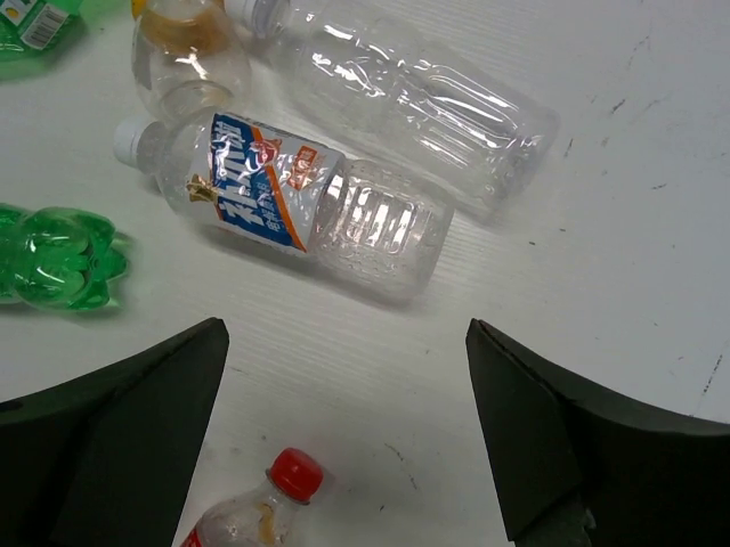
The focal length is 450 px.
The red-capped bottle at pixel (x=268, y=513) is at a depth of 28.0 cm.
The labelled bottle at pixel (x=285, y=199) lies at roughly 22.9 cm from the camera.
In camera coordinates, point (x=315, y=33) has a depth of 27.1 cm.
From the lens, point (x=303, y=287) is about 29.2 cm away.
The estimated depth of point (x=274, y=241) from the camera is 23.9 cm.
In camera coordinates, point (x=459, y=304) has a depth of 29.0 cm.
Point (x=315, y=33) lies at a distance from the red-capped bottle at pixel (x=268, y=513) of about 30.0 cm.
